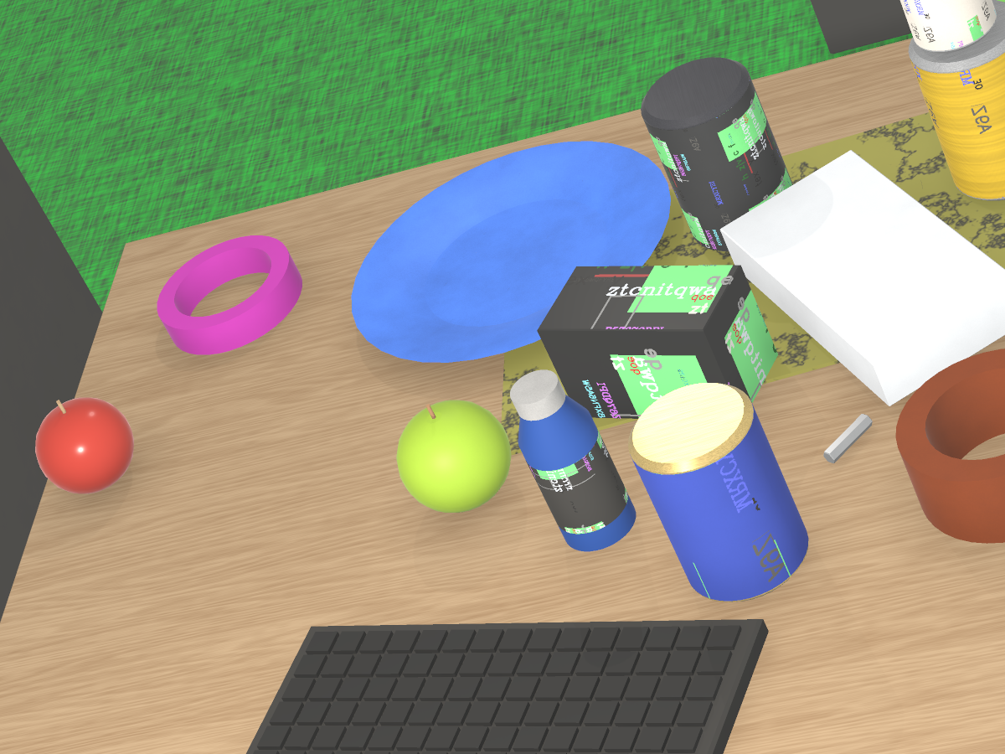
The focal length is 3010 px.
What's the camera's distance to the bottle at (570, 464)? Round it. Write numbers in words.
One hundred seventy-seven centimetres

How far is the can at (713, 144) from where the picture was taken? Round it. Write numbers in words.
One hundred ninety-three centimetres

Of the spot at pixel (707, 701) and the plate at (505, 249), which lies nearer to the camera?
The spot at pixel (707, 701)

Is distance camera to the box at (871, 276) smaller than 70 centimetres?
No

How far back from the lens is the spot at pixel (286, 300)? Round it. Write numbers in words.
Two hundred thirteen centimetres

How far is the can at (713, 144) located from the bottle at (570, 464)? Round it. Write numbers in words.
Twenty-seven centimetres

